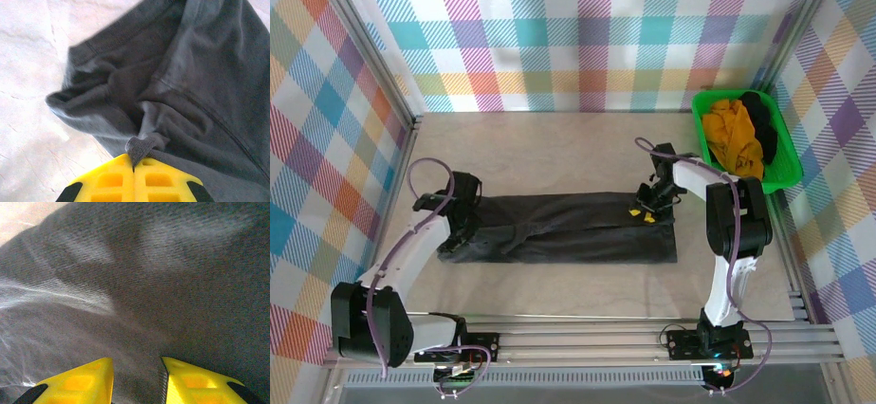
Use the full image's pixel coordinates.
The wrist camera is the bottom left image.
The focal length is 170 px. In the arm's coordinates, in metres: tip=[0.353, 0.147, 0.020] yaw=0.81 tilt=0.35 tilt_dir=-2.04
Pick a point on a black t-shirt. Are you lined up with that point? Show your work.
Black t-shirt: at (147, 278)
Spot straight below the gripper: (138, 358)
Gap right in the image ≈ 0.006 m
Gap up in the image ≈ 0.054 m
Image right, in the arm's axes = (cos(yaw), sin(yaw)) = (cos(0.81), sin(0.81)) = (0.689, 0.724)
Image up, in the arm's axes = (-sin(yaw), cos(yaw)) = (-0.724, 0.689)
Move = gap right * image right + gap up * image up = 0.006 * (0.689, 0.724) + 0.054 * (-0.724, 0.689) = (-0.035, 0.042) m
Goal = tip + move = (0.353, 0.147) + (-0.035, 0.042) = (0.318, 0.189) m
Length of the move = sqrt((-0.035)^2 + 0.042^2) = 0.055 m
Lined up (within 0.02 m)? 0.055 >= 0.02, so no
